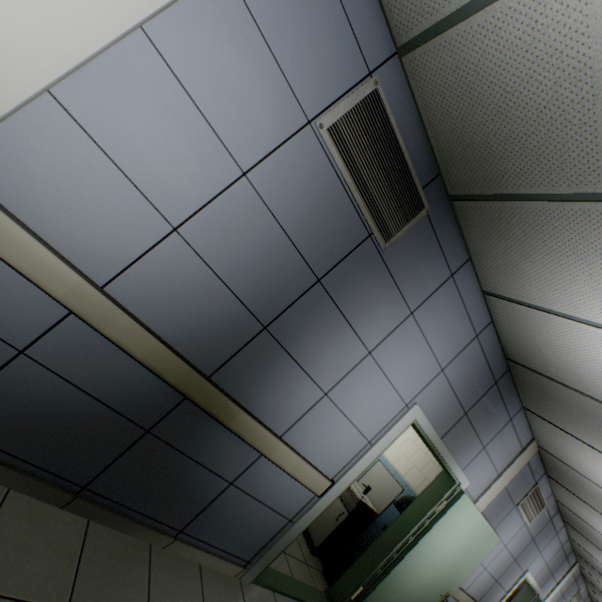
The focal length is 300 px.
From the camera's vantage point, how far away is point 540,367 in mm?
2854

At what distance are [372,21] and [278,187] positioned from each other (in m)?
1.06

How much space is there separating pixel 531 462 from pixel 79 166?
6.08 meters

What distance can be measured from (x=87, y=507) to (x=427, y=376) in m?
2.77

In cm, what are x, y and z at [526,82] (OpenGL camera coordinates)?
(104, 101, -139)

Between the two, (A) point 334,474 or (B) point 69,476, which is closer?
(B) point 69,476

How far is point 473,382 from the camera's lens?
3176 millimetres

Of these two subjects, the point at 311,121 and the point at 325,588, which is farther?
the point at 325,588

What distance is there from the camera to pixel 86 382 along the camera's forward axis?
5.49 ft

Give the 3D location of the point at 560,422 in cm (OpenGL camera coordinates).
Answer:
(282, -132, -327)

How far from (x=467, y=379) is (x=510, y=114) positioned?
2.45 meters

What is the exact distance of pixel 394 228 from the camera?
2.17m

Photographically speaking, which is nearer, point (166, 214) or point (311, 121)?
point (166, 214)

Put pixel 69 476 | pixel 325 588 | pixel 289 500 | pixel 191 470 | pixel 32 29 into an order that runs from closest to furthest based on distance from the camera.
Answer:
pixel 32 29 → pixel 69 476 → pixel 191 470 → pixel 289 500 → pixel 325 588

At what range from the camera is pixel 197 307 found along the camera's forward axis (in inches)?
70.6

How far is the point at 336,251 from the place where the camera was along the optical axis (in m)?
2.05

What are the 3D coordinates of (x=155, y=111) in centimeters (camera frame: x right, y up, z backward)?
(-69, 91, -144)

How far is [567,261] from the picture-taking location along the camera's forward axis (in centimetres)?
186

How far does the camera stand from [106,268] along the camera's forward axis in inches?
61.0

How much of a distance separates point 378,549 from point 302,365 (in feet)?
9.86

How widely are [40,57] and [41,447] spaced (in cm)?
190

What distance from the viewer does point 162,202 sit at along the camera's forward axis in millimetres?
1561

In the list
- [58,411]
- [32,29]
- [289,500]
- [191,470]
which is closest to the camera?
[32,29]
